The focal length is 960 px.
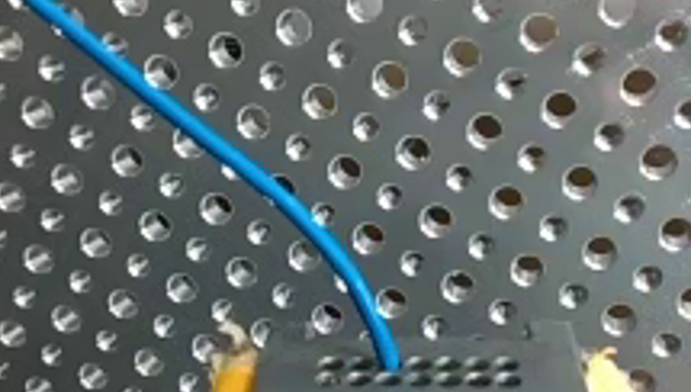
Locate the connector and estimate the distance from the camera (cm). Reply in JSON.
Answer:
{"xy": [425, 390], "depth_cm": 11.4}

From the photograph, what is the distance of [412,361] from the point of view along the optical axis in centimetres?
11.9

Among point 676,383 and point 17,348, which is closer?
point 676,383

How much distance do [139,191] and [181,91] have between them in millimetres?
33

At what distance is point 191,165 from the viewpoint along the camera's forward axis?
275 millimetres

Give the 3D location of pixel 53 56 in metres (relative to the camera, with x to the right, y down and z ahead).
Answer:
(-0.080, -0.038, 0.276)

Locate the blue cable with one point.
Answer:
(184, 117)

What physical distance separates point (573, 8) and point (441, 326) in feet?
0.310

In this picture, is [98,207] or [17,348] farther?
[17,348]

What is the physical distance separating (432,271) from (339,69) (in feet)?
0.199

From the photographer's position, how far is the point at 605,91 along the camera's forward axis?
0.795 ft

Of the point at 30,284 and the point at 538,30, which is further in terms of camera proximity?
the point at 30,284

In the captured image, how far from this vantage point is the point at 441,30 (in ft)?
0.813

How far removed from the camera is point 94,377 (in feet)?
1.007

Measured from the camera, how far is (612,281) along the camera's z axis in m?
0.255

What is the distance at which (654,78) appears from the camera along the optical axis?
9.48 inches

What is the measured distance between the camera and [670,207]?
24.6cm

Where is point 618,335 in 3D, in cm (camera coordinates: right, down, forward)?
(7.5, 3.8, 25.9)
